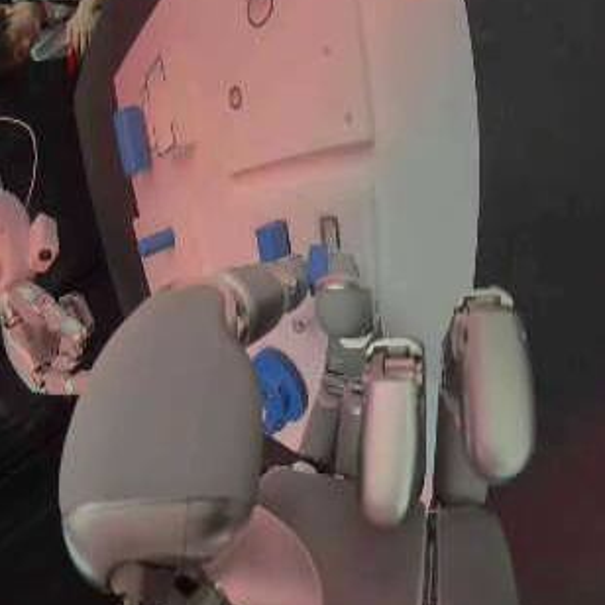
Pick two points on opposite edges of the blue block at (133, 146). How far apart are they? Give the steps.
Real size ≈ 6.2 cm
Edge pixels: (127, 106), (137, 172)
Apparent size = √((137 − 127)² + (172 − 106)²) = 67 px
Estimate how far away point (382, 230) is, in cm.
13.0
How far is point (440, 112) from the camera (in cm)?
9.2
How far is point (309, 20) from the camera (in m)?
0.106
